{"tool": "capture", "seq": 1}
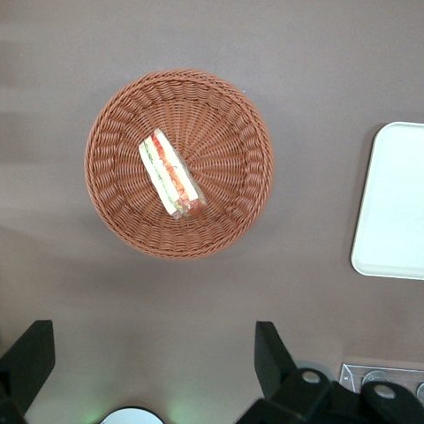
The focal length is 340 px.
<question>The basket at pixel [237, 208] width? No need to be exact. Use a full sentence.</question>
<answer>The width across the basket at pixel [237, 208] works out to 293mm.</answer>
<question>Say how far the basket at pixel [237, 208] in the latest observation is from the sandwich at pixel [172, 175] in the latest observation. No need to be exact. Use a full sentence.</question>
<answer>A straight line from the basket at pixel [237, 208] in the latest observation to the sandwich at pixel [172, 175] in the latest observation would be 140mm long.</answer>
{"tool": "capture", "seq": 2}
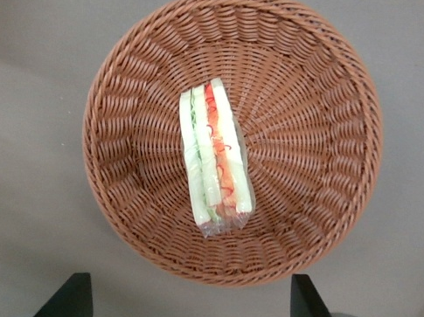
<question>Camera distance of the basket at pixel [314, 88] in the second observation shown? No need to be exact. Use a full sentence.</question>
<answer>The depth of the basket at pixel [314, 88] in the second observation shown is 359mm.</answer>
